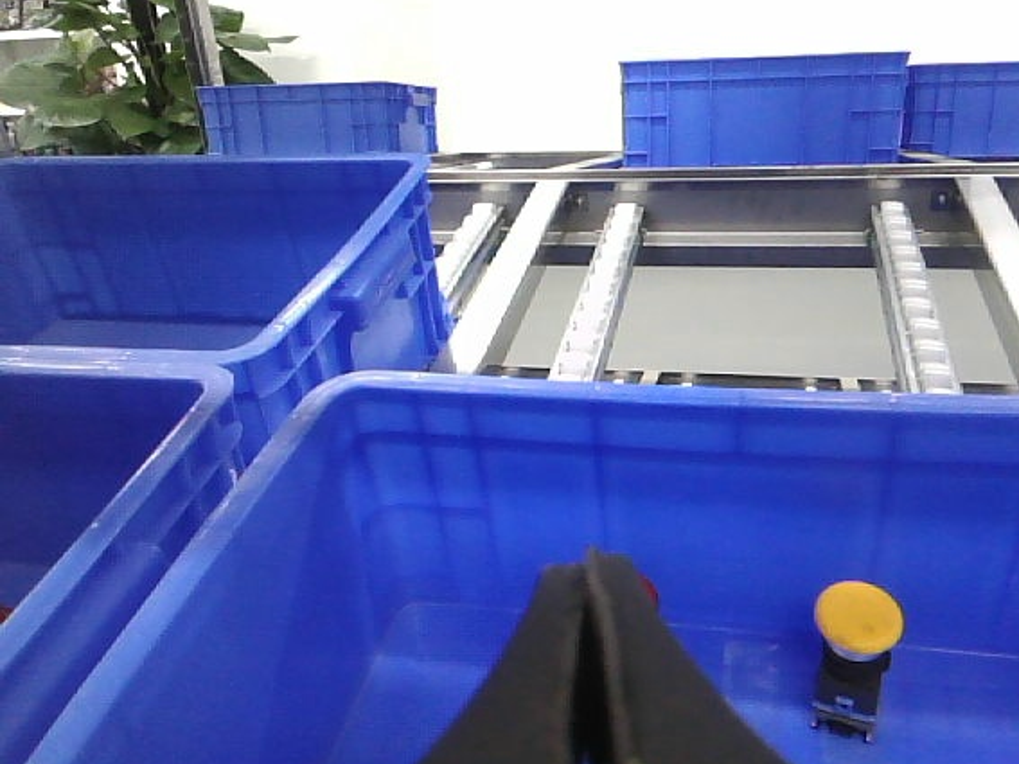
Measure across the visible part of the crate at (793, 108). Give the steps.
Actual span ≈ 42.5 cm
Edges: (625, 113), (903, 107)
Span in pixels = sqrt((903 - 625)^2 + (113 - 107)^2) = 278 px
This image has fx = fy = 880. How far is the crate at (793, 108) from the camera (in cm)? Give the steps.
Depth = focal length * actual span / span in pixels = 880 * 42.5 / 278 = 134.5 cm
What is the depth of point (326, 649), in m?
0.447
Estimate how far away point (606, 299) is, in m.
0.893
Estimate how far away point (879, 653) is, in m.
0.400
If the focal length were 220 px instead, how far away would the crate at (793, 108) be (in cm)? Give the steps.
Depth = focal length * actual span / span in pixels = 220 * 42.5 / 278 = 33.6 cm
